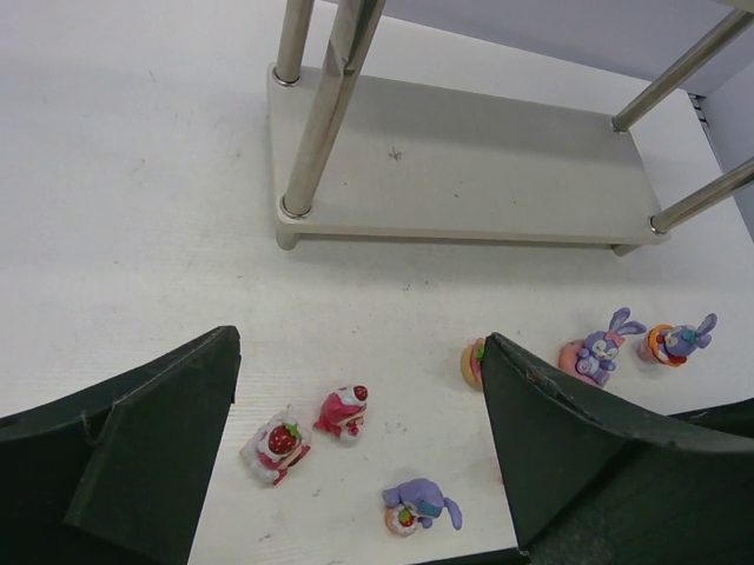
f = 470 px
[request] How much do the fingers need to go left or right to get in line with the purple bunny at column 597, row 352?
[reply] 9.8 in right
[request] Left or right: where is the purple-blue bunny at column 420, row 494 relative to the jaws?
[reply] right
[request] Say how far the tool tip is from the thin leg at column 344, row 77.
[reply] 7.8 in
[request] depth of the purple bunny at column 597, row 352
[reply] 20.0 in
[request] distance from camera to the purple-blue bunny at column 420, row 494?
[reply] 14.8 in
